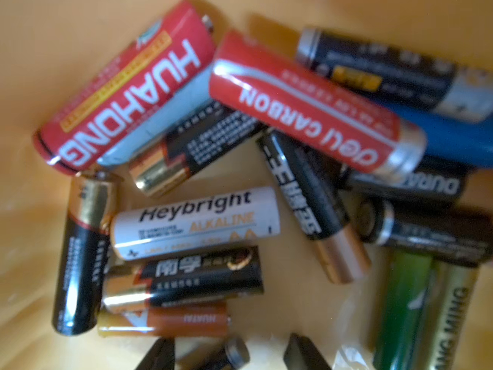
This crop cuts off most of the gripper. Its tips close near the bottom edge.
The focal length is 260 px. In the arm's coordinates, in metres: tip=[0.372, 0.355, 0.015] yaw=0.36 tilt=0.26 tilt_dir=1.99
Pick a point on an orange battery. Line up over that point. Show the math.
Orange battery: at (195, 320)
Spot straight below the gripper: (230, 351)
Offset right in the image ≈ -0.011 m
Offset up in the image ≈ 0.018 m
Image right, in the arm's axes = (cos(yaw), sin(yaw)) = (cos(0.36), sin(0.36)) = (0.936, 0.352)
Image up, in the arm's axes = (-sin(yaw), cos(yaw)) = (-0.352, 0.936)
Move = offset right × image right + offset up × image up = -0.011 × (0.936, 0.352) + 0.018 × (-0.352, 0.936) = (-0.017, 0.013) m
New position = tip + move = (0.372, 0.355) + (-0.017, 0.013) = (0.355, 0.368) m
Length of the move = √((-0.017)² + 0.013²) = 0.021 m
Lined up before moving (within 0.02 m)? 0.021 ≥ 0.02, so no
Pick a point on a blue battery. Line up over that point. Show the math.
Blue battery: at (481, 144)
Spot straight below the gripper: (230, 351)
Offset right in the image ≈ 0.064 m
Offset up in the image ≈ 0.071 m
Image right, in the arm's axes = (cos(yaw), sin(yaw)) = (cos(0.36), sin(0.36)) = (0.936, 0.352)
Image up, in the arm's axes = (-sin(yaw), cos(yaw)) = (-0.352, 0.936)
Move = offset right × image right + offset up × image up = 0.064 × (0.936, 0.352) + 0.071 × (-0.352, 0.936) = (0.035, 0.089) m
New position = tip + move = (0.372, 0.355) + (0.035, 0.089) = (0.407, 0.444) m
Length of the move = √(0.035² + 0.089²) = 0.096 m
Lined up before moving (within 0.02 m)? 0.096 ≥ 0.02, so no
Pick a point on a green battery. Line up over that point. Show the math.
Green battery: at (410, 266)
Spot straight below the gripper: (230, 351)
Offset right in the image ≈ 0.057 m
Offset up in the image ≈ 0.036 m
Image right, in the arm's axes = (cos(yaw), sin(yaw)) = (cos(0.36), sin(0.36)) = (0.936, 0.352)
Image up, in the arm's axes = (-sin(yaw), cos(yaw)) = (-0.352, 0.936)
Move = offset right × image right + offset up × image up = 0.057 × (0.936, 0.352) + 0.036 × (-0.352, 0.936) = (0.041, 0.054) m
New position = tip + move = (0.372, 0.355) + (0.041, 0.054) = (0.413, 0.409) m
Length of the move = √(0.041² + 0.054²) = 0.068 m
Lined up before moving (within 0.02 m)? 0.068 ≥ 0.02, so no
